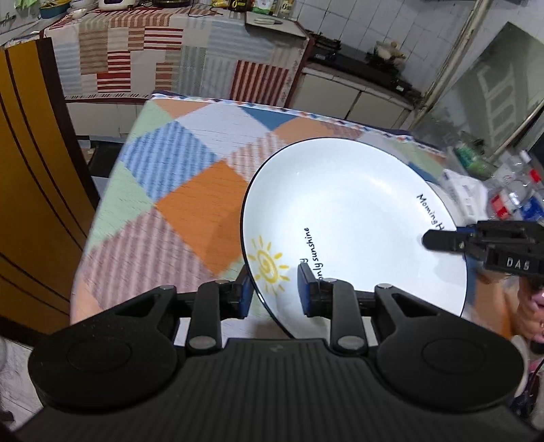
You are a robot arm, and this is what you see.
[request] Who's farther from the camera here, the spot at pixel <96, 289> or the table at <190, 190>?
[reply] table at <190, 190>
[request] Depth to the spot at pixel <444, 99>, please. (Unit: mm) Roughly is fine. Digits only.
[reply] 935
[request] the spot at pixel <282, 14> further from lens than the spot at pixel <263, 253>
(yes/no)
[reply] Yes
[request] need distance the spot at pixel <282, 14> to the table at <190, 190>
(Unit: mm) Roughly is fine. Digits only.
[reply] 1357
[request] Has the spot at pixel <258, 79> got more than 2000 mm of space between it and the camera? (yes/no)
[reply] No
